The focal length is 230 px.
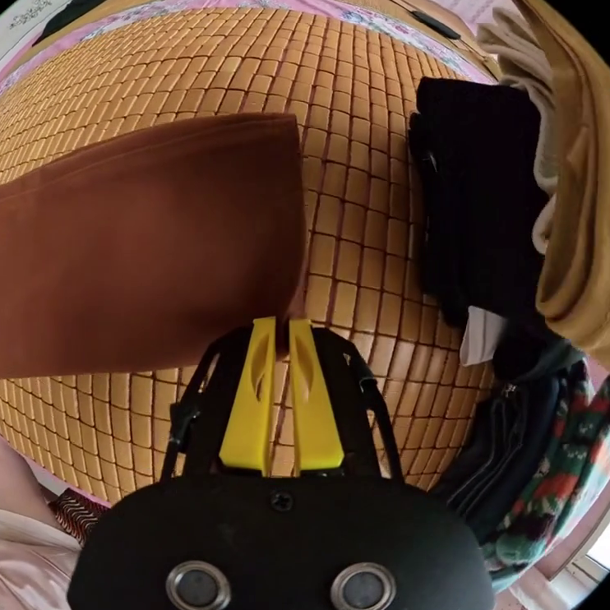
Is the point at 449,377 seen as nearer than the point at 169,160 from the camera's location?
No

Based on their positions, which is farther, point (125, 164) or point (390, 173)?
point (390, 173)

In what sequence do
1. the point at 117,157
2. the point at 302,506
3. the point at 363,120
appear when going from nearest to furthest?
the point at 302,506 < the point at 117,157 < the point at 363,120

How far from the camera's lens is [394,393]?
0.22 metres

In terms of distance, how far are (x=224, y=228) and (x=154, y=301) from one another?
0.09 m

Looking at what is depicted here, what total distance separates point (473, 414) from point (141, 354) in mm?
399

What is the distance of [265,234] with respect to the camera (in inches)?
7.37

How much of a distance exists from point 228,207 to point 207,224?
2.3cm

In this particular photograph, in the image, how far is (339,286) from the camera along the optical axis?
0.21 m

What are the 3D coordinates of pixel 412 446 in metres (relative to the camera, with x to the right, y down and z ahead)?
(0.134, 0.167, 0.230)

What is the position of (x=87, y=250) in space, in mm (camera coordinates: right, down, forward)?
(-209, -58, 158)

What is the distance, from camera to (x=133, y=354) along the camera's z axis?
6.51 inches

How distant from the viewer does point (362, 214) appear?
0.22m

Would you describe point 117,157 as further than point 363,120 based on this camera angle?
No

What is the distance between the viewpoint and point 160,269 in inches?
6.72

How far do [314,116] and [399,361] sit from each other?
0.29m

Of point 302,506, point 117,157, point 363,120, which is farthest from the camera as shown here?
point 363,120

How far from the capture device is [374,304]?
8.65 inches

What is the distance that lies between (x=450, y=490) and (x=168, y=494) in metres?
0.35

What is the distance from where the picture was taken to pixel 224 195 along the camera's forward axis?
182 mm

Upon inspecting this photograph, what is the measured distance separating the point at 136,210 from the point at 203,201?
0.222 ft

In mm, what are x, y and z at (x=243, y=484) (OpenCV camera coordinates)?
(-14, 43, 44)

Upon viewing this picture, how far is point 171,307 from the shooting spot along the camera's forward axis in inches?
6.74
